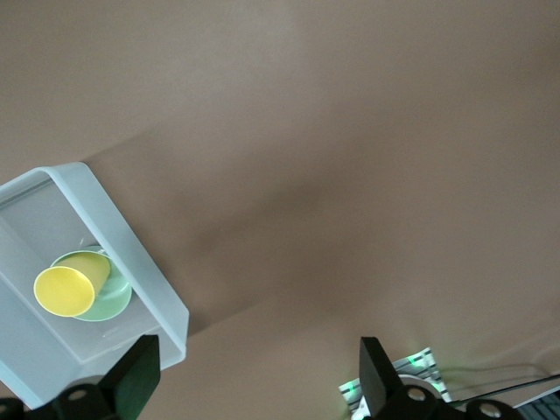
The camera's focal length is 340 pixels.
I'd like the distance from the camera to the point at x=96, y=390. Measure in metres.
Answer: Estimated at 0.106 metres.
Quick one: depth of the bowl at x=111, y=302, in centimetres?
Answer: The camera is 51.2 centimetres from the bowl at x=111, y=302.
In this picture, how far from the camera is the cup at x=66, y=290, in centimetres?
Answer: That's 42.4 centimetres.
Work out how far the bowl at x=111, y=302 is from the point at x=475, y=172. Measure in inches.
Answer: Close to 24.1 inches.
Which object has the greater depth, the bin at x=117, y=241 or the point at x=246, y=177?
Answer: It would be the point at x=246, y=177.
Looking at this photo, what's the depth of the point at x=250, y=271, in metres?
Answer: It's about 0.578 metres away.
